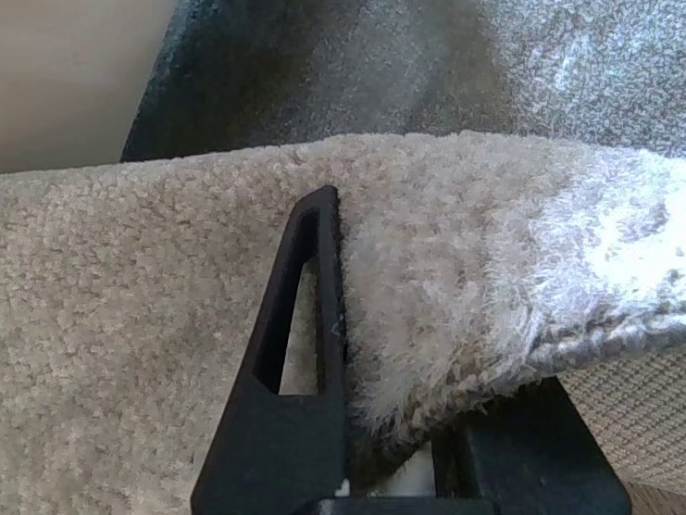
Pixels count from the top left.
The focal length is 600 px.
What's the z-distance of pixel (683, 63) from the camera?
(1) 7.3 inches (2) 10.8 inches
Answer: 2
how far between pixel (384, 109) and pixel (578, 104)
(1) 2.4 inches (2) 4.7 inches
Answer: 2
How far back from the lens is pixel (249, 5)?
(1) 17.6 inches (2) 31.3 inches
Answer: 1
In this picture, how far from the camera is pixel (168, 72)?
(1) 31.0 inches (2) 20.0 inches
Answer: 2
does the camera sit more than 9.4 inches from pixel (278, 10)
(1) Yes (2) No
Answer: 1
Looking at this photo, is pixel (384, 109) farther from the camera than pixel (578, 104)?
(1) Yes (2) No
Answer: 1
What's the length of the vector from pixel (278, 10) to pixel (265, 106)?
(1) 2.8 inches (2) 5.0 inches
Answer: 1
Distance from camera to pixel (265, 106): does it exceed 30 inches?
(1) No (2) Yes
Answer: 1
